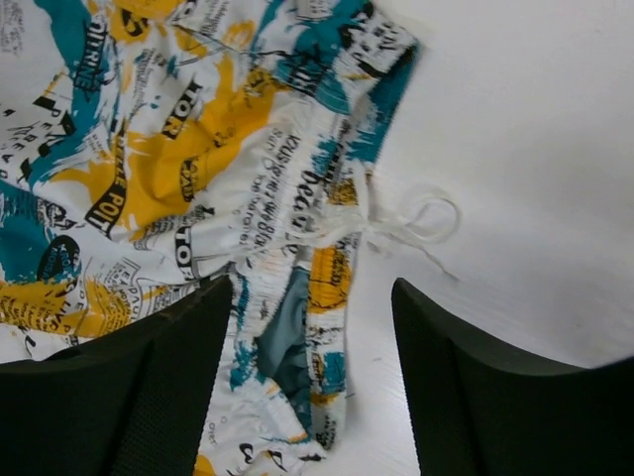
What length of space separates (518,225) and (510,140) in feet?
0.174

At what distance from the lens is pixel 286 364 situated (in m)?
0.278

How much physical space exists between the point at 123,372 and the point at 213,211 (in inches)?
7.98

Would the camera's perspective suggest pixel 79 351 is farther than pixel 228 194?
No

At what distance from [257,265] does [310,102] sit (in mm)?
114

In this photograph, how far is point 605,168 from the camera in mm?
228

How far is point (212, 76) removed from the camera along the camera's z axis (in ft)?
0.828

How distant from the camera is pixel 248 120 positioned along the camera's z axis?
0.249 meters

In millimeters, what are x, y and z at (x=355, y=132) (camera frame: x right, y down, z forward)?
(19, -66, 250)

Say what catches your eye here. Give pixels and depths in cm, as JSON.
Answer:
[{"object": "shorts", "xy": [178, 169], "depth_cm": 25.6}]

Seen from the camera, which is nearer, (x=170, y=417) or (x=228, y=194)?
(x=170, y=417)

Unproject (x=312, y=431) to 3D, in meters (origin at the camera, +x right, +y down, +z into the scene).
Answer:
(-0.010, 0.141, 0.277)

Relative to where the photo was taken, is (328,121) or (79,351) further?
(328,121)

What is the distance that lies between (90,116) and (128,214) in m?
0.088

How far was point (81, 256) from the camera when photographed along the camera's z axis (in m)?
0.313

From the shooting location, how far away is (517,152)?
9.34 inches

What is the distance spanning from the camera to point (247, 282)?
272 mm

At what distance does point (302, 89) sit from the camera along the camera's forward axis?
23.2cm
